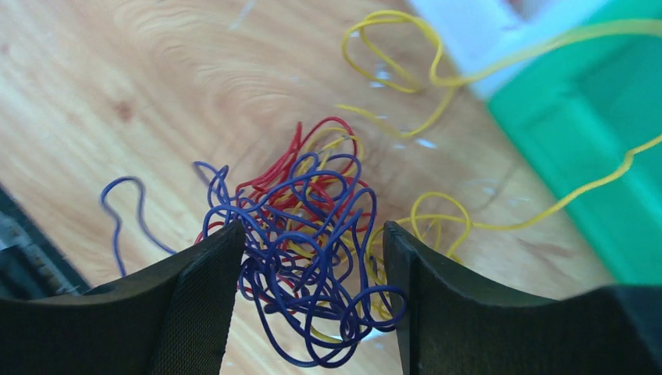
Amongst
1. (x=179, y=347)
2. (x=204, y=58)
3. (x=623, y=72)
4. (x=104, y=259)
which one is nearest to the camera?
(x=179, y=347)

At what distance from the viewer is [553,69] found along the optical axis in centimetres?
10.8

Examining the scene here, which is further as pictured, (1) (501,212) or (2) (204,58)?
(2) (204,58)

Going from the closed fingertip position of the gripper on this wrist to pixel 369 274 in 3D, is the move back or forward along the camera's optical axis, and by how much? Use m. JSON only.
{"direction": "forward", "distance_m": 0.027}

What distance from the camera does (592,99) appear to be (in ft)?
0.475

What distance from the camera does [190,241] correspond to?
211 mm

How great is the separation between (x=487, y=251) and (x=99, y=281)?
251mm

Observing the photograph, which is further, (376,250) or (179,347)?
(376,250)

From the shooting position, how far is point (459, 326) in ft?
0.211

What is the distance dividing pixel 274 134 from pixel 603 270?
0.174 meters

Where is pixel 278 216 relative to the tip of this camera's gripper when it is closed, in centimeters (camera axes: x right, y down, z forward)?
(-2.0, -0.4, 2.4)

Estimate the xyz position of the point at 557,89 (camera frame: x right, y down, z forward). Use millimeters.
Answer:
(76, -32, 110)

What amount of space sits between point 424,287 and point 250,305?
14.0cm

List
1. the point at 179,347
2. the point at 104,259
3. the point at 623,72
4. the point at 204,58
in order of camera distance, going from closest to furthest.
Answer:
the point at 179,347 → the point at 623,72 → the point at 204,58 → the point at 104,259

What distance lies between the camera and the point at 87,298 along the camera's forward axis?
61 mm

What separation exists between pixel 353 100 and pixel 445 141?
52 millimetres

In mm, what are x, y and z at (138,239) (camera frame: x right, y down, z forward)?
(-127, 36, 224)

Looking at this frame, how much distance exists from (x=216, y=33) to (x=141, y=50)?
5.9 cm

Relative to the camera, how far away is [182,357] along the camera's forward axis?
0.084 m

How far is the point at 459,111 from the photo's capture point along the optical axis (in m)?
0.165

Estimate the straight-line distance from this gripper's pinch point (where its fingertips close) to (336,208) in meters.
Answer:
0.025

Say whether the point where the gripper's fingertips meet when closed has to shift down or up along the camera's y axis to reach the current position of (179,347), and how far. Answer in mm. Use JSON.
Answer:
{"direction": "down", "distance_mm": 21}

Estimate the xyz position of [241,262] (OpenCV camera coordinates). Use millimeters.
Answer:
(-37, 33, 144)

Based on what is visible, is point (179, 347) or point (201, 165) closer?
point (179, 347)

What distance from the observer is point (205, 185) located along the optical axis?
0.208 metres

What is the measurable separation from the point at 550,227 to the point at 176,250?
0.210m

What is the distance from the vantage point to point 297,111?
18.9 cm
